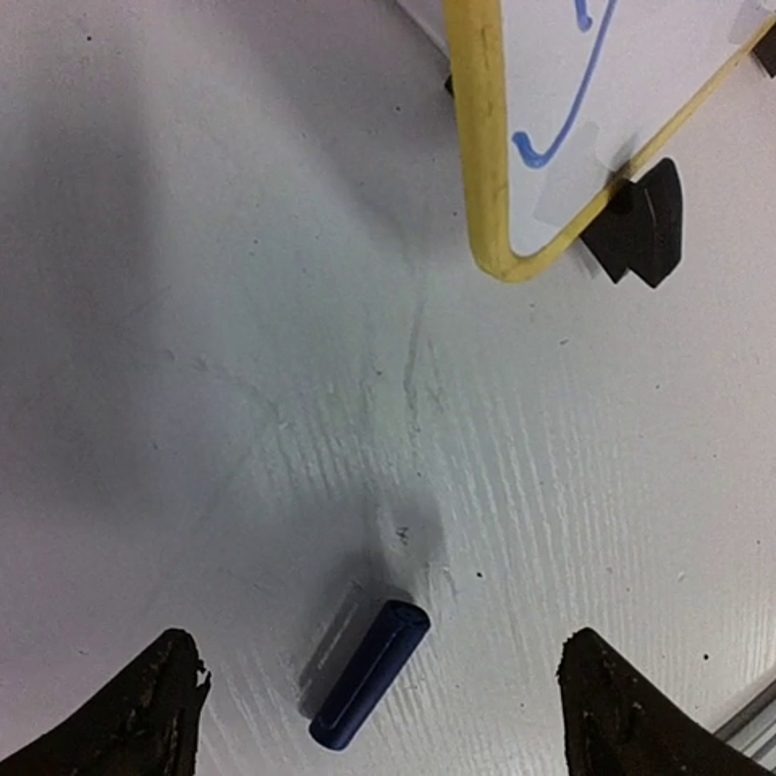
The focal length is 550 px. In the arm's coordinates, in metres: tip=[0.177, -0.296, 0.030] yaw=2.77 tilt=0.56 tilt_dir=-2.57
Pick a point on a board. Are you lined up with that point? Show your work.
Board: pixel (573, 89)
Spot straight below the gripper: (338, 593)
Offset right in the image ≈ 0.024 m
Offset up in the image ≈ 0.099 m
Image right, in the arm's axes = (cos(yaw), sin(yaw)) = (cos(2.77), sin(2.77)) = (-0.932, 0.363)
Image up, in the arm's axes = (-sin(yaw), cos(yaw)) = (-0.363, -0.932)
Move = offset right × image right + offset up × image up = 0.024 × (-0.932, 0.363) + 0.099 × (-0.363, -0.932) = (-0.058, -0.084) m
New position = tip + move = (0.177, -0.296) + (-0.058, -0.084) = (0.119, -0.380) m
Length of the move = √((-0.058)² + (-0.084)²) = 0.102 m
Lined up (within 0.02 m)? 0.102 ≥ 0.02, so no
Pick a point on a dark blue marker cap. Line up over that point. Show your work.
Dark blue marker cap: pixel (401, 623)
Spot straight below the gripper: (338, 593)
Offset right in the image ≈ 0.013 m
Offset up in the image ≈ -0.005 m
Image right, in the arm's axes = (cos(yaw), sin(yaw)) = (cos(2.77), sin(2.77)) = (-0.932, 0.363)
Image up, in the arm's axes = (-sin(yaw), cos(yaw)) = (-0.363, -0.932)
Move = offset right × image right + offset up × image up = 0.013 × (-0.932, 0.363) + (-0.005) × (-0.363, -0.932) = (-0.010, 0.009) m
New position = tip + move = (0.177, -0.296) + (-0.010, 0.009) = (0.167, -0.287) m
Length of the move = √((-0.010)² + 0.009²) = 0.013 m
Already lined up (within 0.02 m)? 0.013 < 0.02, so yes
